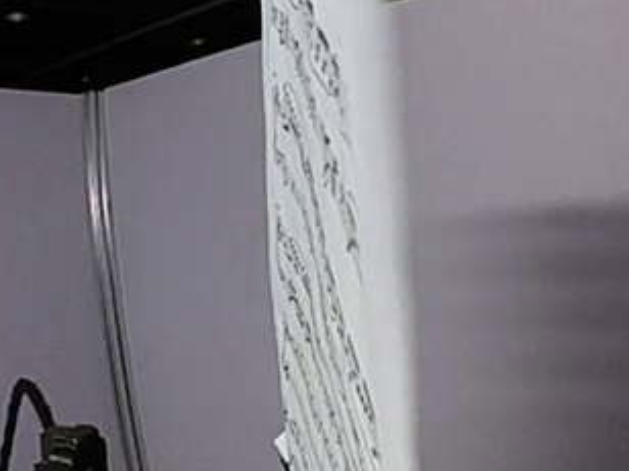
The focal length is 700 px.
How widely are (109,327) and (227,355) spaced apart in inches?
10.42

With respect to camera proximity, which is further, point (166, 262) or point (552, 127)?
point (166, 262)

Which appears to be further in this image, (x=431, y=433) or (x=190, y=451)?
(x=190, y=451)

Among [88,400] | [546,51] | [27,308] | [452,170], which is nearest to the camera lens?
[546,51]

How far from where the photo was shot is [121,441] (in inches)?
46.62

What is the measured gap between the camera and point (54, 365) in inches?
43.11

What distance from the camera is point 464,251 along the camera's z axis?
2.635ft

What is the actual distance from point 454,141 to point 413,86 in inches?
3.39

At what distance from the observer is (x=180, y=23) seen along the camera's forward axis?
443.5 cm

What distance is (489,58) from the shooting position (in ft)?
2.485

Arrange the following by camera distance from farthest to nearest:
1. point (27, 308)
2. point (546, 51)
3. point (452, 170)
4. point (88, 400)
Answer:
point (88, 400) > point (27, 308) > point (452, 170) > point (546, 51)

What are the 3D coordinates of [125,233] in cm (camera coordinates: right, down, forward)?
(-32.1, 0.0, 115.9)

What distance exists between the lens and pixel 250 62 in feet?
3.158

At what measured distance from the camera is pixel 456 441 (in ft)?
2.733

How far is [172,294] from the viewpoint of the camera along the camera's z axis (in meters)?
1.104

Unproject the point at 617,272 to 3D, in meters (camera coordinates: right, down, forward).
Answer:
(0.323, 0.045, 0.698)

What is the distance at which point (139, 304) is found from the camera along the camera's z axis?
45.39 inches

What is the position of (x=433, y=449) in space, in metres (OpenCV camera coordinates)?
(0.147, 0.275, 0.853)

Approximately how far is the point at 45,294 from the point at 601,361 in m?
0.845

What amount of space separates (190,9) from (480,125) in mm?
3871

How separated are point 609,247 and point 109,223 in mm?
822

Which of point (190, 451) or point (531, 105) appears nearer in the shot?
point (531, 105)

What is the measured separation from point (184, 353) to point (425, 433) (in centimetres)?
42.7
